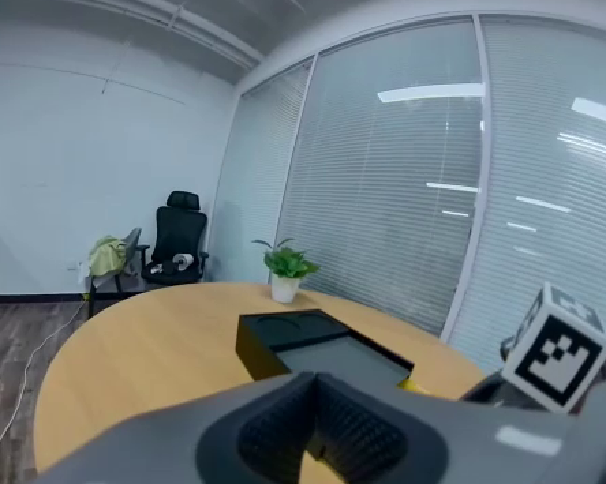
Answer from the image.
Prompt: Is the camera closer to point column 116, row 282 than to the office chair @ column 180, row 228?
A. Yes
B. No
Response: A

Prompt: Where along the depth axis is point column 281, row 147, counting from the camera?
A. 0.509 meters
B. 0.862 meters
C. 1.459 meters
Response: C

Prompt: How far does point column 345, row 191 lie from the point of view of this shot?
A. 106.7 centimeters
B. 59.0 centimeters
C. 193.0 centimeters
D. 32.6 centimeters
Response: A

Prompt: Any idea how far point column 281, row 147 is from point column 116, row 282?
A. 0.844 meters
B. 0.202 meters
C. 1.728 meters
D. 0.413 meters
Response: C

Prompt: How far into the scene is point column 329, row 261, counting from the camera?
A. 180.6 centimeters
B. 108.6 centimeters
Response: B

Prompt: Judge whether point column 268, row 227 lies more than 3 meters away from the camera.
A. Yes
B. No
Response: B

